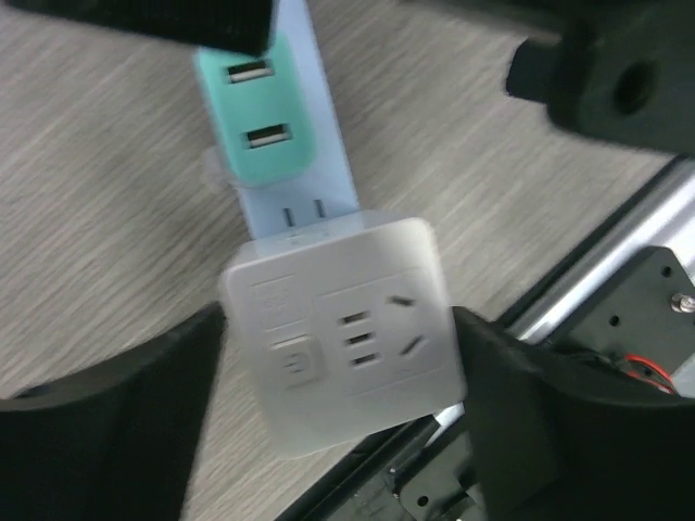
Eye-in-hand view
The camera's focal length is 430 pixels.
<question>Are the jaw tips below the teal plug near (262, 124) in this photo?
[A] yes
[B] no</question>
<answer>A</answer>
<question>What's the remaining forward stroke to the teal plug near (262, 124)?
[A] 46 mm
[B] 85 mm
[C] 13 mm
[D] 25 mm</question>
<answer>D</answer>
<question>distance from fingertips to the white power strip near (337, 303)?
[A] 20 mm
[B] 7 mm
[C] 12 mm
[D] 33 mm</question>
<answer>D</answer>
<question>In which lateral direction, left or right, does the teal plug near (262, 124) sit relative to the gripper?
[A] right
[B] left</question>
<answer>B</answer>
